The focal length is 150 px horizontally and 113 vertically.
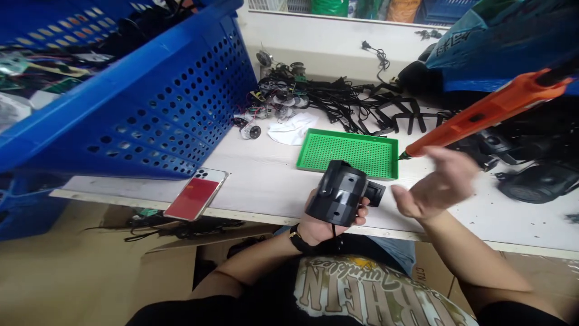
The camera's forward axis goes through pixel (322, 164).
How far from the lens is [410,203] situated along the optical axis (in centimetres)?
17.0

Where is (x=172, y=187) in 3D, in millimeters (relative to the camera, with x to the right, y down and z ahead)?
(-352, 72, 341)

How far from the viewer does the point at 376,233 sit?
0.314 metres

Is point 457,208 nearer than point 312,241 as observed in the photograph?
No

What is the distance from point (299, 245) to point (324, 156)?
257mm

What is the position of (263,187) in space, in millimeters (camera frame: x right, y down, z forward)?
(-147, 75, 359)

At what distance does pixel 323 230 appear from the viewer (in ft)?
0.817

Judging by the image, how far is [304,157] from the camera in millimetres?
381

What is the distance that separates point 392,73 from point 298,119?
454 millimetres

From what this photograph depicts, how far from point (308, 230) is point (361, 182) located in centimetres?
14.6

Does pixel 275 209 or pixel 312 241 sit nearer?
pixel 312 241

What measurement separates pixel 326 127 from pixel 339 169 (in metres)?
0.261

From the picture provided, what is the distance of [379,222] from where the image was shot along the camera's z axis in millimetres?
328

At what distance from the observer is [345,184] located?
208 mm

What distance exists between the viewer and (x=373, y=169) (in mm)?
376

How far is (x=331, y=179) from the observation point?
210mm

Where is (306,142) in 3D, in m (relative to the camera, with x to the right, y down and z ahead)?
(-0.045, -0.079, 0.395)

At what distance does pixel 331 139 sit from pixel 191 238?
97.6 centimetres

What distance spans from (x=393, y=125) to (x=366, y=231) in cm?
38.7

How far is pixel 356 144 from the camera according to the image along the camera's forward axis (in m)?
0.403
